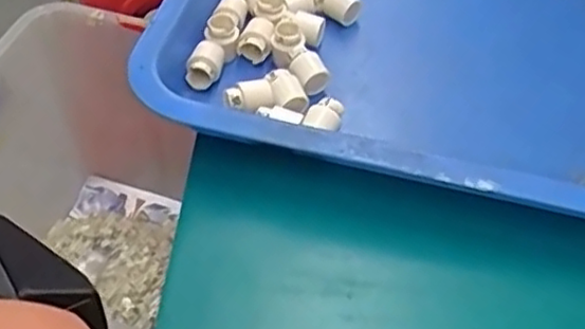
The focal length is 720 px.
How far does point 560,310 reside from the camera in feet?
1.19

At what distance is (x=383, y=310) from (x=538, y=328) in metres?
0.08

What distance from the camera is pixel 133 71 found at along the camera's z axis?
1.343 feet

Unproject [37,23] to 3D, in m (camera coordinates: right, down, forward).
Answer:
(-0.409, -0.226, 1.149)

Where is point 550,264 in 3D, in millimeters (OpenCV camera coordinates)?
(137, 53, 384)

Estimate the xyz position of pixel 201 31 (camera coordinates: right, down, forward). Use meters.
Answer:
(-0.059, -0.087, 0.468)

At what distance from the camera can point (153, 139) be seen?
112.8 centimetres

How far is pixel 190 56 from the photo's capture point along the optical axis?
449 millimetres

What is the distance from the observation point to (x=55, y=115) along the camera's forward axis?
1.19 m

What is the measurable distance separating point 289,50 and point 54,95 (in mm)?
825

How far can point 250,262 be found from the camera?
1.234ft

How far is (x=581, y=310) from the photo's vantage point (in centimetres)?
36.0

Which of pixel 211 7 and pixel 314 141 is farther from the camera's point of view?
pixel 211 7

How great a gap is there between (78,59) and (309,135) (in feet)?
2.81

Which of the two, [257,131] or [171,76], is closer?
[257,131]

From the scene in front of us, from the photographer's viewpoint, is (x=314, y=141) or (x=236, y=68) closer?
(x=314, y=141)

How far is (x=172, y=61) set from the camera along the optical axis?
433mm

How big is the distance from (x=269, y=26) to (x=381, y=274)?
0.591 feet

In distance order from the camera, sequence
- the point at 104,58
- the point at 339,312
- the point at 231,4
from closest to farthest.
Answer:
the point at 339,312 < the point at 231,4 < the point at 104,58

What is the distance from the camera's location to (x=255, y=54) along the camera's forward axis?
18.21 inches

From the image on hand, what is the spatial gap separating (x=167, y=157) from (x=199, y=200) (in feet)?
2.42

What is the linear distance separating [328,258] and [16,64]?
957 mm

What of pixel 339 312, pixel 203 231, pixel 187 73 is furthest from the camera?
pixel 187 73
